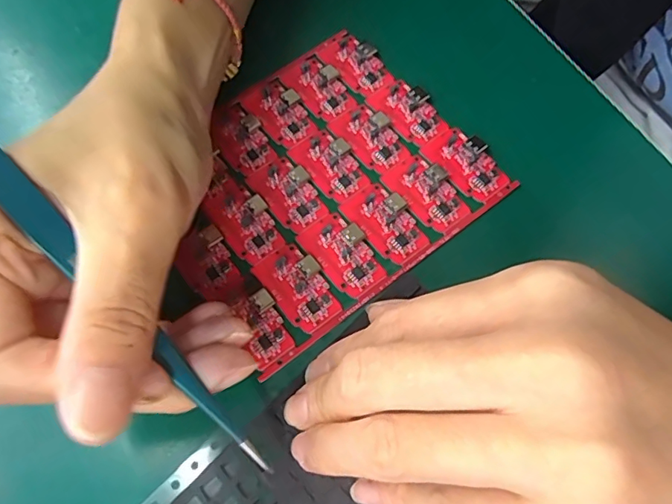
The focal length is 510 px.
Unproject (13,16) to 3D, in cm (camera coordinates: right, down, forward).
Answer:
(-17.0, -12.4, 26.9)

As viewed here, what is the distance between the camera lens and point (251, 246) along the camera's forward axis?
0.205 m

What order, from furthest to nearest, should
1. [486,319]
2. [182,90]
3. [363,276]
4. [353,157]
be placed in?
[353,157]
[363,276]
[182,90]
[486,319]

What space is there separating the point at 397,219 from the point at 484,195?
0.124ft

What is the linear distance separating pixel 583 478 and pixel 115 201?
0.125 metres

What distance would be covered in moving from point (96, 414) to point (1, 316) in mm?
38

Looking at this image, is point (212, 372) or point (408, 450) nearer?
point (408, 450)

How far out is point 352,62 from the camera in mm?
245

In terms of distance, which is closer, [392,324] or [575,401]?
[575,401]

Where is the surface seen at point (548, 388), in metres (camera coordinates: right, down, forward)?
(0.045, 0.029, 0.108)

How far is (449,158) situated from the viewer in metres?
0.221

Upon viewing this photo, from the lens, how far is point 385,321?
0.485ft

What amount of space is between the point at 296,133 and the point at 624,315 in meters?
0.154

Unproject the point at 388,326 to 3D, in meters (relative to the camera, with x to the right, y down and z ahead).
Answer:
(0.015, 0.022, 0.147)

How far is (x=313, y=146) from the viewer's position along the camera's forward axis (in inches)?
8.85

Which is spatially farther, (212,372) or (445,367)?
(212,372)

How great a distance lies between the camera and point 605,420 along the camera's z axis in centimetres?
10.3

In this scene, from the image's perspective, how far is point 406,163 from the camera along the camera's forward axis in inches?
8.68

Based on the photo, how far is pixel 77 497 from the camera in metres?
0.167

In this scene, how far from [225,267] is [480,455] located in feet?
0.405

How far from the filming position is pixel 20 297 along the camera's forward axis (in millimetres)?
129

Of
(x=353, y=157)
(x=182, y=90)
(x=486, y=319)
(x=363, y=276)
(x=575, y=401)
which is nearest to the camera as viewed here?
(x=575, y=401)

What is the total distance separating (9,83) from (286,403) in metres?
0.208
